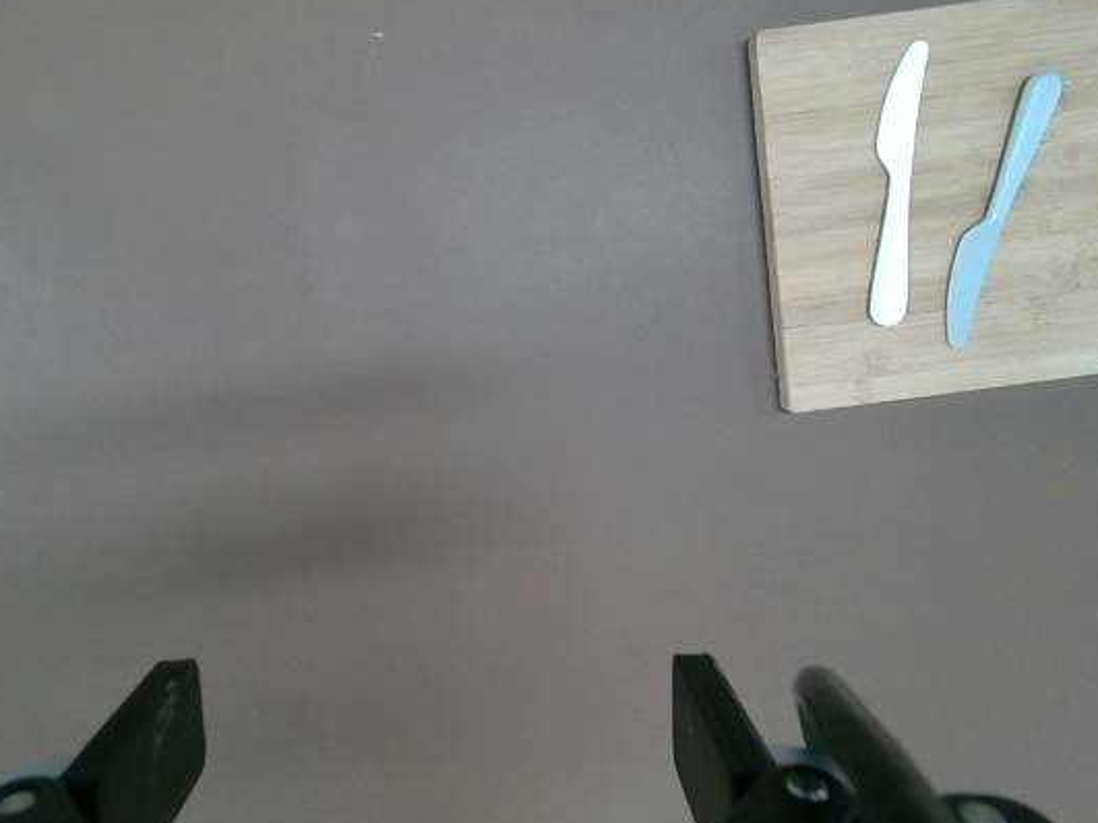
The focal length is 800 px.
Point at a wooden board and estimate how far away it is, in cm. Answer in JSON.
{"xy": [834, 294], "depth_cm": 50.3}
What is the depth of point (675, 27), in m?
0.496
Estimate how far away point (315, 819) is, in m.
0.555
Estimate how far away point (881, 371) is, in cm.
51.0
